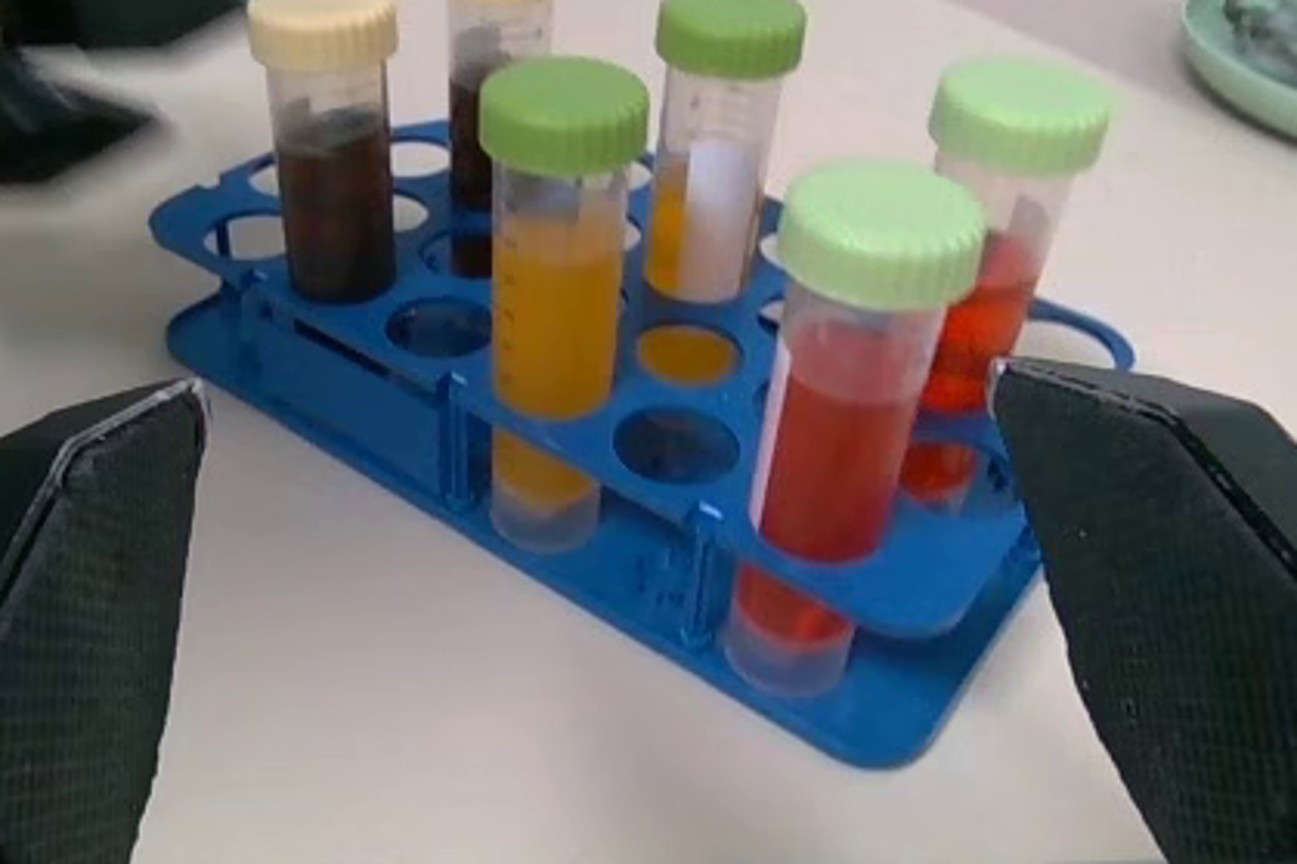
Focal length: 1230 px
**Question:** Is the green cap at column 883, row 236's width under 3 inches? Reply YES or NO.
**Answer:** YES.

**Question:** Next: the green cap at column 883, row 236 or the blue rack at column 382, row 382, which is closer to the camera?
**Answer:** It looks like the green cap is nearer.

